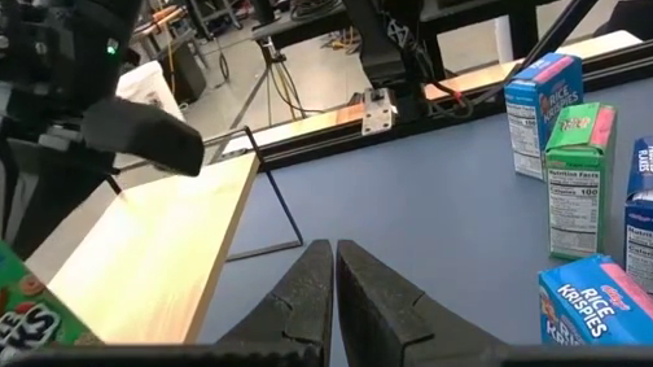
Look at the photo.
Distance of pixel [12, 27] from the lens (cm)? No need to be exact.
I'd say 19 centimeters.
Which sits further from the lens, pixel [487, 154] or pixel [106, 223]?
Pixel [487, 154] sits farther back.
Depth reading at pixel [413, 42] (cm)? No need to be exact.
Estimated at 62 centimeters.
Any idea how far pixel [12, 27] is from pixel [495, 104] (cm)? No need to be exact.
About 61 centimeters.
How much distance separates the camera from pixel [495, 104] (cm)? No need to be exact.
Around 65 centimeters.
